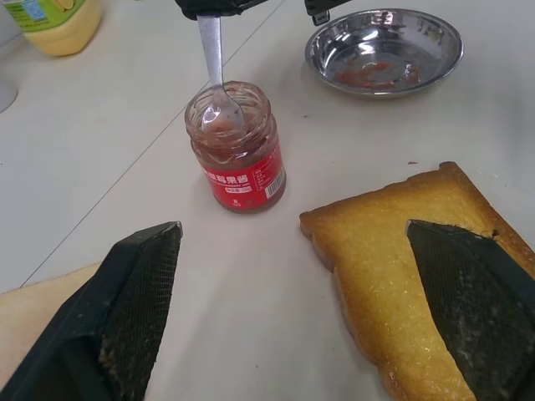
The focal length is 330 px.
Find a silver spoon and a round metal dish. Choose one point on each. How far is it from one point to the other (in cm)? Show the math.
Silver spoon: pixel (212, 58), depth ≈ 19.4 cm
Round metal dish: pixel (383, 51), depth ≈ 33.2 cm
Gap across the image ≈ 16.6 cm
Depth gap = 33.2 - 19.4 = 13.8 cm
Straight-line distance = sqrt(gap across the image^2 + depth gap^2) = sqrt(16.6^2 + 13.8^2) = 21.6 cm
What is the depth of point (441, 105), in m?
0.283
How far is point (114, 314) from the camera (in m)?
0.060
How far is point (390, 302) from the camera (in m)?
0.174
